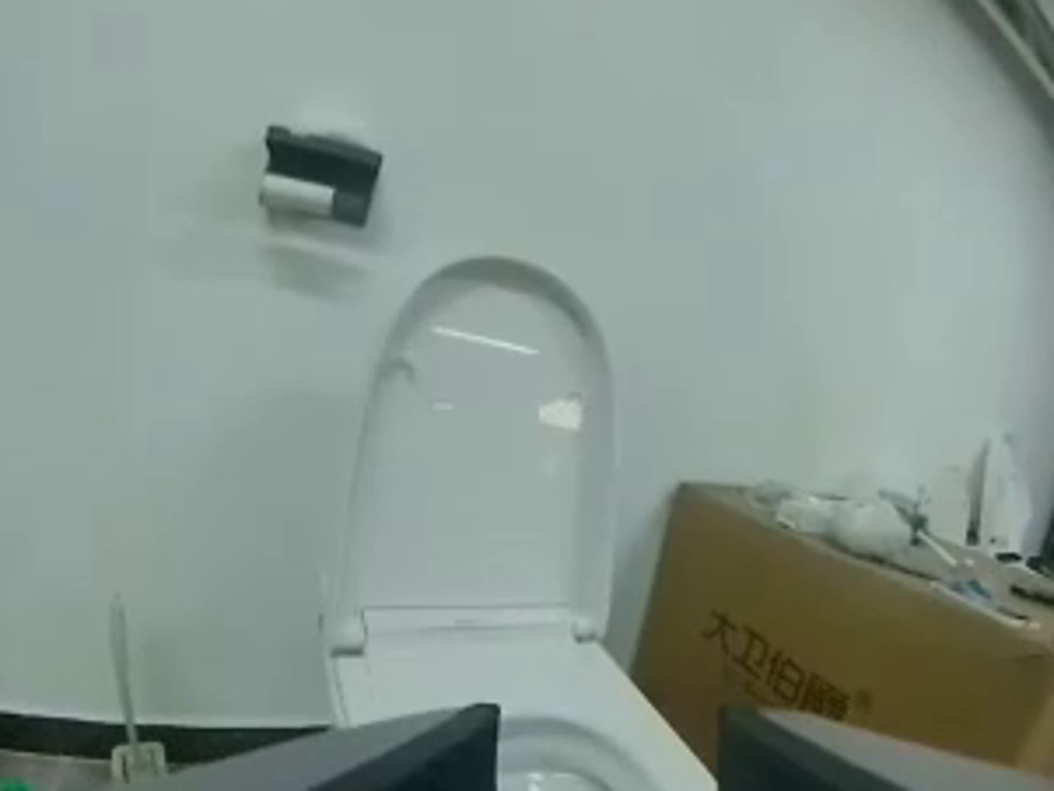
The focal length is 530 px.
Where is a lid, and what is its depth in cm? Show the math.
Pixel: (481, 463)
Edge pixels: (470, 260), (470, 610)
Size in the image = 610 − 260 = 350 px
Real size ≈ 48.2 cm
Distance = focal length × real size ÷ size in the image = 530 × 48.2 ÷ 350 = 73.0 cm
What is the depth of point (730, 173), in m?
1.066
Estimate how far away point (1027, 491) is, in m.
2.035
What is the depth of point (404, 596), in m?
0.662
